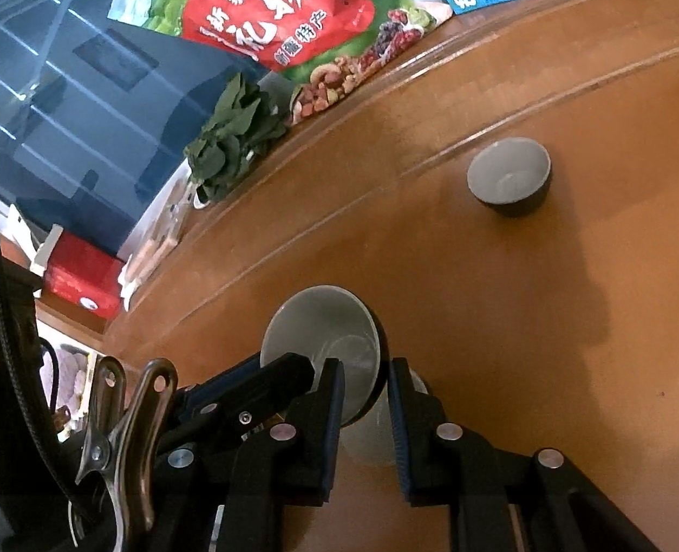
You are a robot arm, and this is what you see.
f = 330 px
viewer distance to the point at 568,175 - 19 cm
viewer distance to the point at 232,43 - 22 cm
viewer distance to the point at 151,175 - 58 cm
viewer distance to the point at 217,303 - 45 cm
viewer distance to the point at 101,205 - 61 cm
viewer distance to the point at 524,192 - 20 cm
